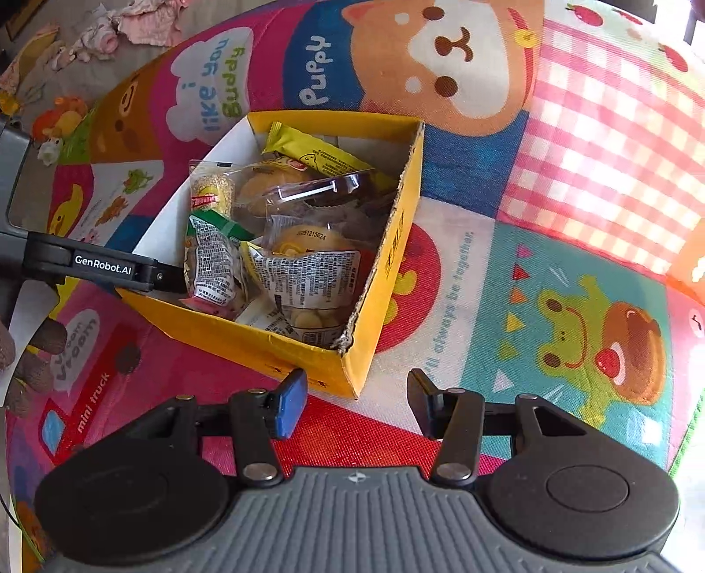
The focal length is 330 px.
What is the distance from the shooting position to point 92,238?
0.31 m

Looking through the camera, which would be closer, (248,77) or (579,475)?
(579,475)

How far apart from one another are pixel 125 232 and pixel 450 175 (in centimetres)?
35.1

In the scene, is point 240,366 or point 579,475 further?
point 240,366

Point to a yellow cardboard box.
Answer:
(388, 260)

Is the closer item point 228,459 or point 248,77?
point 228,459

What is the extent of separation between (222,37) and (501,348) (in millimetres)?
389

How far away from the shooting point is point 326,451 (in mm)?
179

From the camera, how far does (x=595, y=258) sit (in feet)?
0.73

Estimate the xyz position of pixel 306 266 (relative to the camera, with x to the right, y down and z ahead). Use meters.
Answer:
(-0.028, -0.017, 0.167)

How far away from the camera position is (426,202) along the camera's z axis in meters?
0.27

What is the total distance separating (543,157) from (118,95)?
0.53 metres

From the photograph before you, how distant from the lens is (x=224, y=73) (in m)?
0.24

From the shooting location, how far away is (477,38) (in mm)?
183

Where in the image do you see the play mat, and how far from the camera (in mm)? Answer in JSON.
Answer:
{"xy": [551, 273], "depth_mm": 226}

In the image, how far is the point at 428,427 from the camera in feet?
0.32

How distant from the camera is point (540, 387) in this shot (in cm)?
18.9

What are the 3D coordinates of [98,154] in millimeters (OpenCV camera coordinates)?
(-425, -234, 358)

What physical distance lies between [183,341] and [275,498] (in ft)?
0.68
